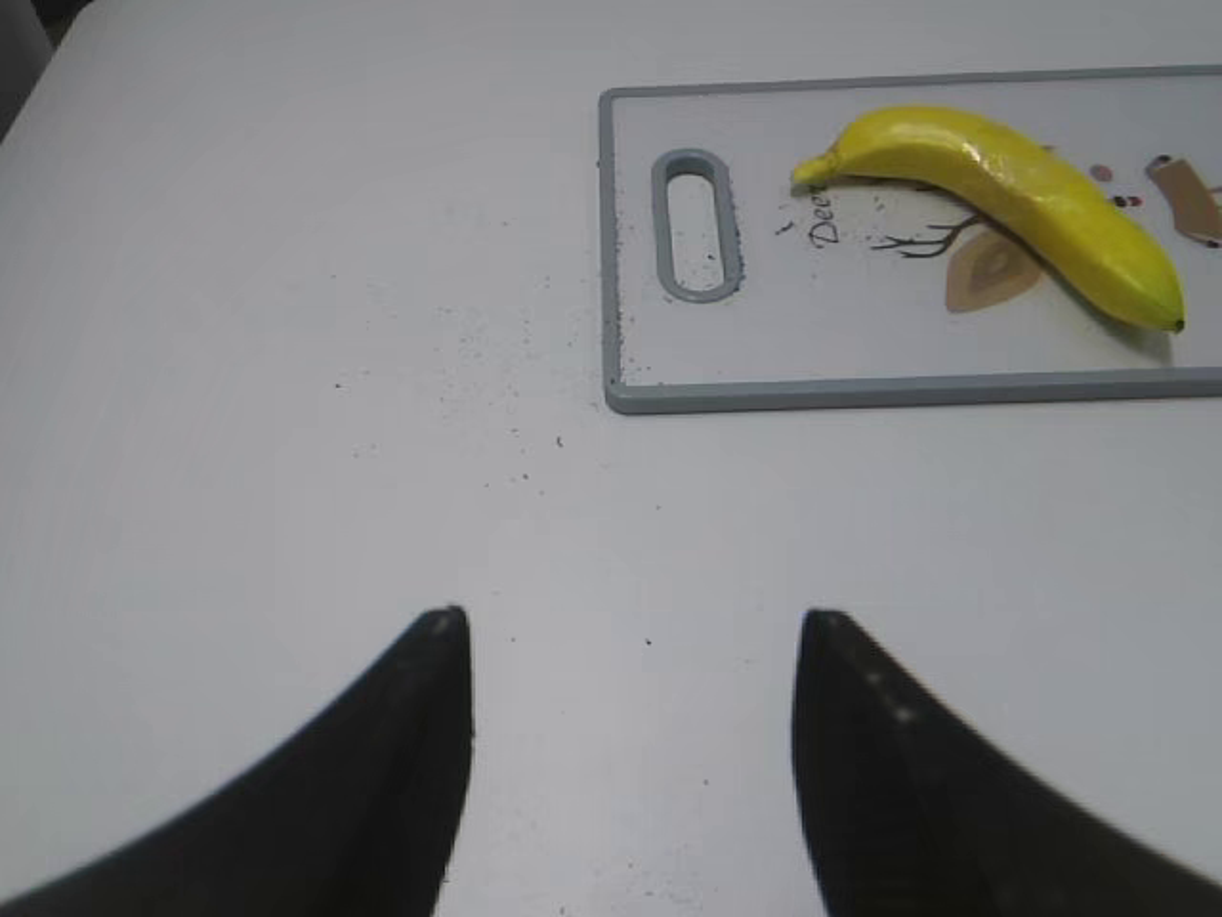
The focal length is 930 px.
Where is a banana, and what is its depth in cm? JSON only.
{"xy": [965, 153], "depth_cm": 45.0}
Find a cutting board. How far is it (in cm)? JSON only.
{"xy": [854, 295], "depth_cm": 44.0}
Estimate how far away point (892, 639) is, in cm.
34.4
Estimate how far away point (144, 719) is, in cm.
34.5
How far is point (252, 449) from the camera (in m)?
0.414
